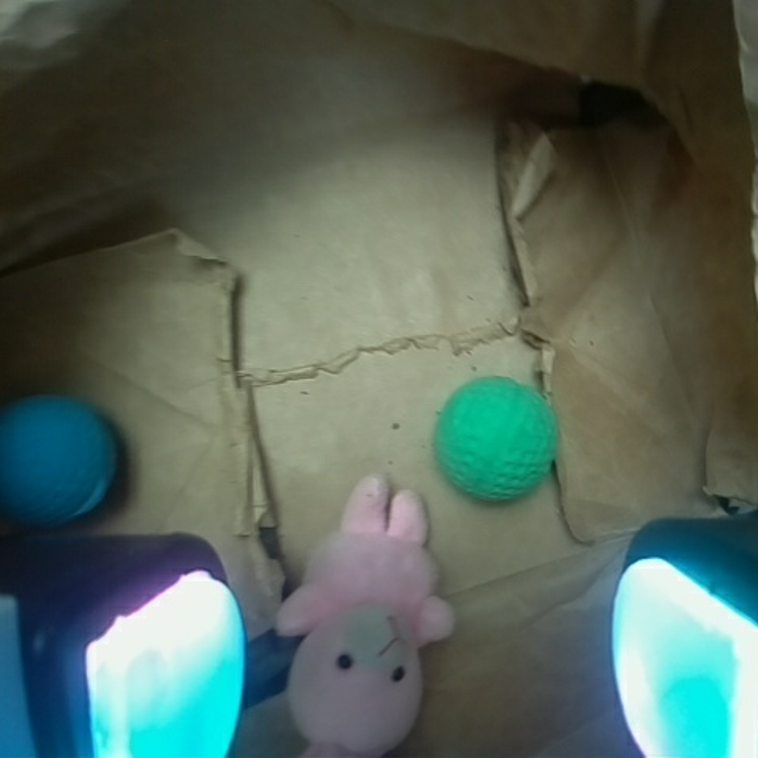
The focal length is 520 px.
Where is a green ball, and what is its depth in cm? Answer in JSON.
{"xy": [493, 439], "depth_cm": 15.7}
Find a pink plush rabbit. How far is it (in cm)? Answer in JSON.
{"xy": [360, 632], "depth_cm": 13.6}
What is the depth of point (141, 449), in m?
0.178
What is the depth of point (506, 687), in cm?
17.3
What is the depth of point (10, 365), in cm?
17.6
